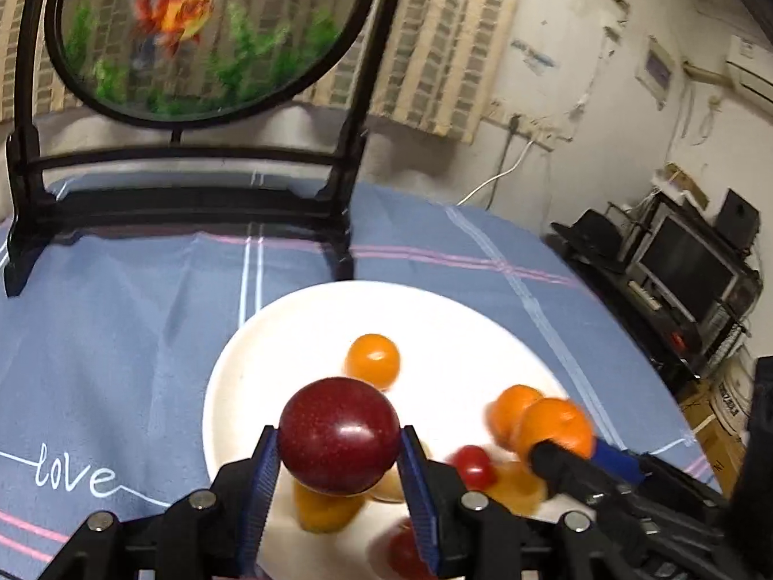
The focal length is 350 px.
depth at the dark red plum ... 10.4 cm.
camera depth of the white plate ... 23.9 cm.
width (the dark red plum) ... 4.1 cm.
